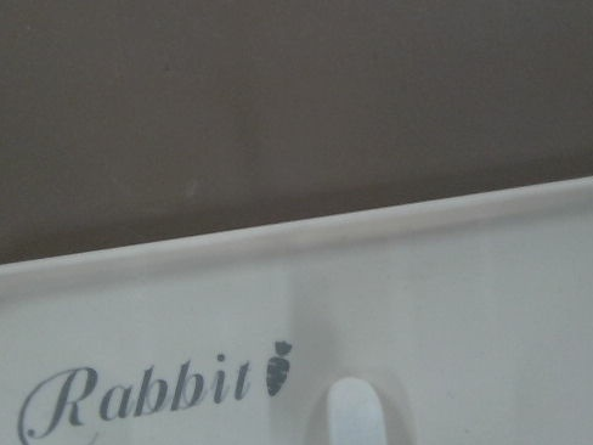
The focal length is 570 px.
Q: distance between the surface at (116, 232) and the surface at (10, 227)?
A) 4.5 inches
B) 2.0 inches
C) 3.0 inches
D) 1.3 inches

D) 1.3 inches

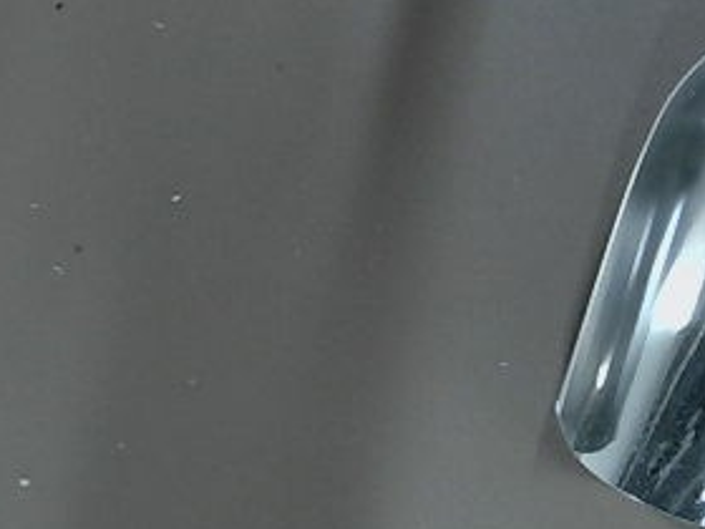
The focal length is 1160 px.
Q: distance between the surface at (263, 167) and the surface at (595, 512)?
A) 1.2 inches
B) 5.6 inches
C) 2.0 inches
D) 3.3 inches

B) 5.6 inches

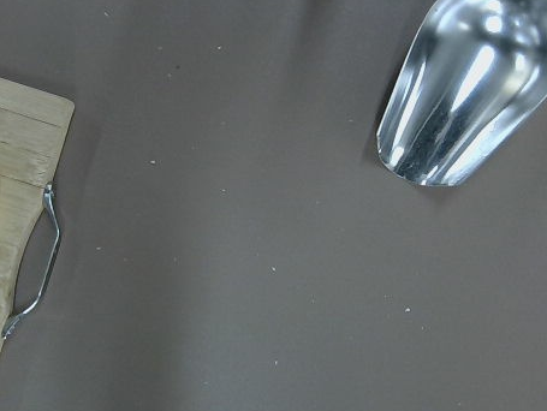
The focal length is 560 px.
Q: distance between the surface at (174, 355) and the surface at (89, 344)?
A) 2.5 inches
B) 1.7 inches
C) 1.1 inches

A) 2.5 inches

